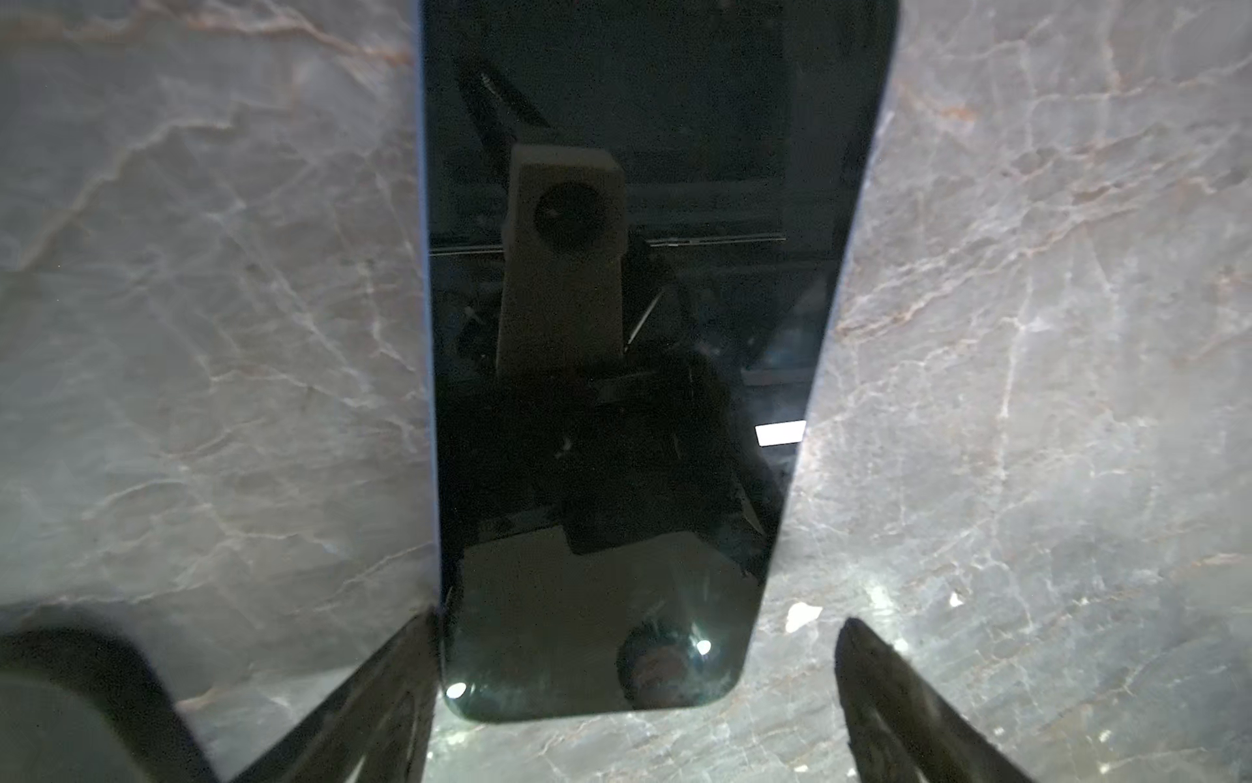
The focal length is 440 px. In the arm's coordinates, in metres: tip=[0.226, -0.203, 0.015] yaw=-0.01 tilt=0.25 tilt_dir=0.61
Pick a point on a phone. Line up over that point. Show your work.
Phone: at (649, 142)
Going straight down, the gripper lands at: (627, 600)
Gap right in the image ≈ 0.005 m
Gap up in the image ≈ 0.092 m
Image right, in the arm's axes = (cos(yaw), sin(yaw)) = (cos(-0.01), sin(-0.01)) = (1.000, -0.010)
Image up, in the arm's axes = (-sin(yaw), cos(yaw)) = (0.010, 1.000)
Move = gap right · image right + gap up · image up = 0.005 · (1.000, -0.010) + 0.092 · (0.010, 1.000) = (0.006, 0.092) m
New position = tip + move = (0.226, -0.203) + (0.006, 0.092) = (0.232, -0.111) m
Length of the move = √(0.006² + 0.092²) = 0.092 m
Lined up to begin with (within 0.02 m)? 0.092 ≥ 0.02, so no
